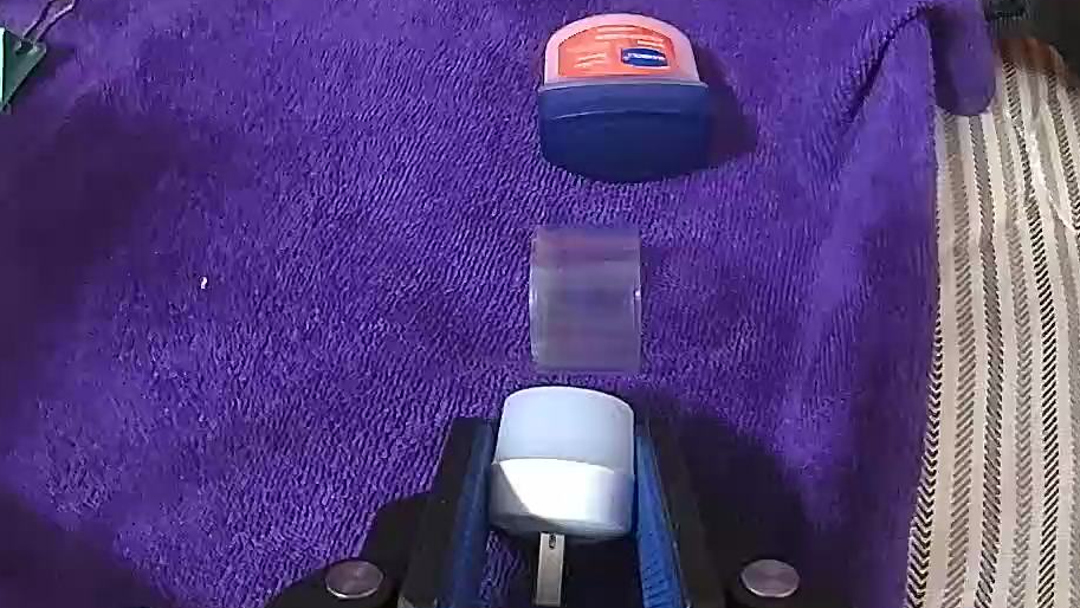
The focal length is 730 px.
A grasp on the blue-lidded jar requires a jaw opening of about 1.4 in.
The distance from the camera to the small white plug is 4.1 in.
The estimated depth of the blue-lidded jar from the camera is 5.7 in.
